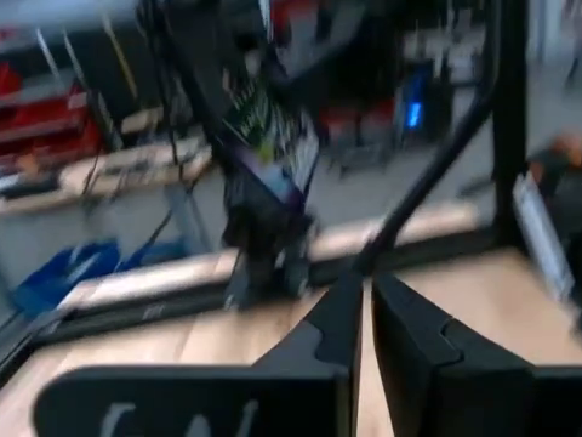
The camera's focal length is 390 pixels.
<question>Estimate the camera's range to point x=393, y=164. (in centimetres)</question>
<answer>351.2 cm.</answer>
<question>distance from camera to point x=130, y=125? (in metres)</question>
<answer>4.300 m.</answer>
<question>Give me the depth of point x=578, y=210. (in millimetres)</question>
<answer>554 mm.</answer>
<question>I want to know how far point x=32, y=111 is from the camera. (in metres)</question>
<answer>4.256 m.</answer>
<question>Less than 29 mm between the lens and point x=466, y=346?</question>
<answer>No.</answer>
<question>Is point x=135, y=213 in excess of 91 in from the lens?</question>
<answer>Yes.</answer>
